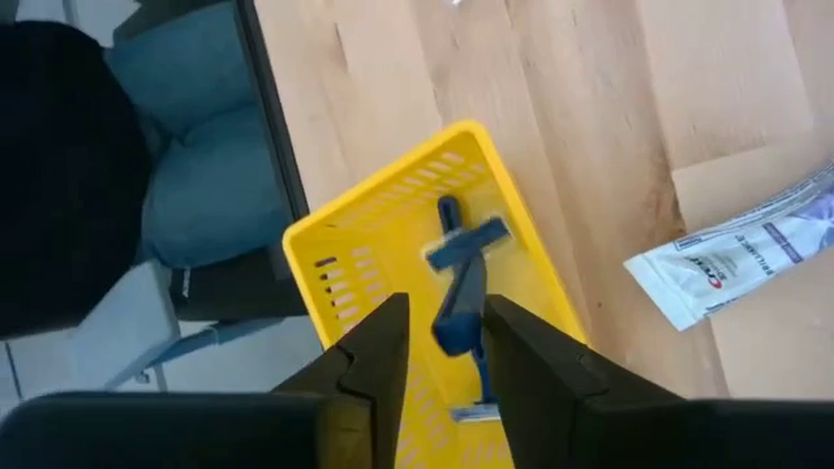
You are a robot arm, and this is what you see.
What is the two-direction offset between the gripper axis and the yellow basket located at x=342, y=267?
The sideways and vertical offset from the gripper's axis to the yellow basket located at x=342, y=267 is 4.7 cm to the left and 3.4 cm down.
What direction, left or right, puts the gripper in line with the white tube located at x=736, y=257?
Relative to the end effector, the white tube located at x=736, y=257 falls on the right.
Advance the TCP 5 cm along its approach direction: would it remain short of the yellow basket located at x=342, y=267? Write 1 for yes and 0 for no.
1
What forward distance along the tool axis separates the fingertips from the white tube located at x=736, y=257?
The forward distance from the fingertips along the tool axis to the white tube located at x=736, y=257 is 4.1 cm.
